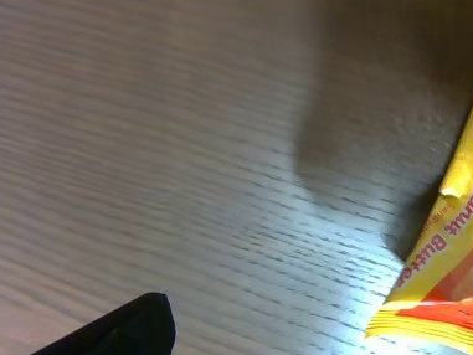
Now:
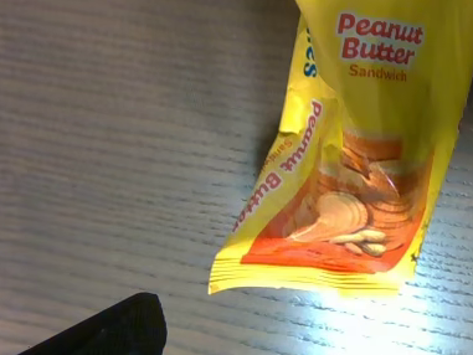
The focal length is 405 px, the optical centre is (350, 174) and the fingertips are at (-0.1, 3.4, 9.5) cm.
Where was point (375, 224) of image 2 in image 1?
out of view
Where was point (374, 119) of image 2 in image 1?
out of view
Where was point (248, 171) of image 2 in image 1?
[393, 222]
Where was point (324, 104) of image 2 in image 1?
out of view
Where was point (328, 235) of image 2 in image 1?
out of view
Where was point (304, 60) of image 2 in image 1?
out of view
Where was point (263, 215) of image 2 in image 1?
[431, 275]
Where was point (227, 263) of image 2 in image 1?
[385, 314]
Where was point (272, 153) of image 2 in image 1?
[435, 214]
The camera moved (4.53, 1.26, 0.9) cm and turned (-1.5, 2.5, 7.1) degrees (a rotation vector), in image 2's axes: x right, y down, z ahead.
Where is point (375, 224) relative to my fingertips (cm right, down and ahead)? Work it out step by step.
Match in image 1: out of view, so can't triangulate
Estimated depth ≈ 10.7 cm
Right of the camera = (x - centre x) × depth / focal length = (375 - 350) × 10.7 / 405 = 0.7 cm
Down from the camera = (y - centre y) × depth / focal length = (224 - 174) × 10.7 / 405 = 1.3 cm
Offset = (right, down, depth) - fingertips = (0.7, 1.3, 10.7) - (-0.1, 3.4, 9.5) = (0.8, -2.1, 1.2) cm
Between the fingers? no
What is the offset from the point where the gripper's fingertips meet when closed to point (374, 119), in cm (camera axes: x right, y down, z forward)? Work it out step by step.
Match in image 1: out of view, so can't triangulate
Estimated depth ≈ 9.8 cm
Right of the camera = (x - centre x) × depth / focal length = (374 - 350) × 9.8 / 405 = 0.6 cm
Down from the camera = (y - centre y) × depth / focal length = (119 - 174) × 9.8 / 405 = -1.3 cm
Offset = (right, down, depth) - fingertips = (0.6, -1.3, 9.8) - (-0.1, 3.4, 9.5) = (0.7, -4.7, 0.3) cm
Between the fingers? no
